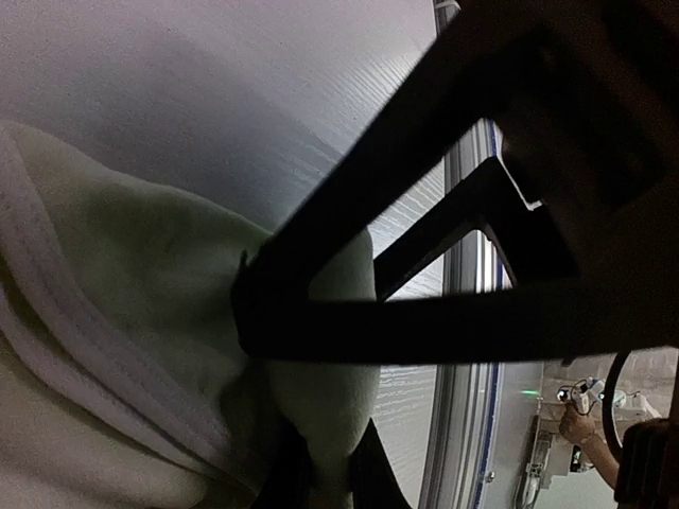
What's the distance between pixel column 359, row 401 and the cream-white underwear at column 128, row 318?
5.4 centimeters
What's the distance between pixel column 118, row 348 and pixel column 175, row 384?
1.5 centimeters
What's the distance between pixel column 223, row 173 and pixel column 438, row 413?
18.0 centimeters
